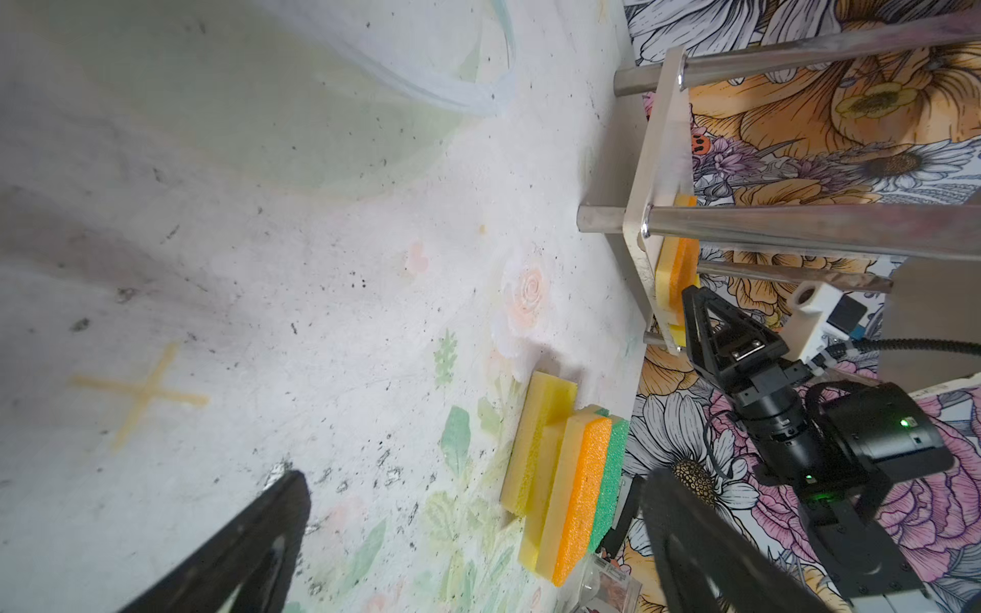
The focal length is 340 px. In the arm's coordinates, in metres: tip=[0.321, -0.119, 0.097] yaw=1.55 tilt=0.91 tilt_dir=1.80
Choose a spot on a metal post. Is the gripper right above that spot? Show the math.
Metal post: at (723, 62)
Where the gripper would land: (317, 383)
Offset right in the image ≈ 0.371 m
Offset up in the image ≈ 0.185 m
Image right, in the arm's axes = (cos(yaw), sin(yaw)) = (cos(1.55), sin(1.55)) = (0.021, 1.000)
Image up, in the arm's axes = (-sin(yaw), cos(yaw)) = (-1.000, 0.021)
Move = offset right × image right + offset up × image up = 0.371 × (0.021, 1.000) + 0.185 × (-1.000, 0.021) = (-0.177, 0.375) m
New position = tip + move = (0.321, -0.119) + (-0.177, 0.375) = (0.144, 0.256) m
Length of the move = √((-0.177)² + 0.375²) = 0.415 m
Lined up (within 0.02 m)? 0.415 ≥ 0.02, so no
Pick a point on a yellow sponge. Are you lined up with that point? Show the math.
Yellow sponge: at (550, 401)
Where the gripper would land: (317, 383)
Offset right in the image ≈ 0.189 m
Offset up in the image ≈ -0.092 m
Image right, in the arm's axes = (cos(yaw), sin(yaw)) = (cos(1.55), sin(1.55)) = (0.021, 1.000)
Image up, in the arm's axes = (-sin(yaw), cos(yaw)) = (-1.000, 0.021)
Move = offset right × image right + offset up × image up = 0.189 × (0.021, 1.000) + (-0.092) × (-1.000, 0.021) = (0.096, 0.187) m
New position = tip + move = (0.321, -0.119) + (0.096, 0.187) = (0.417, 0.068) m
Length of the move = √(0.096² + 0.187²) = 0.210 m
Lined up (within 0.02 m)? 0.210 ≥ 0.02, so no
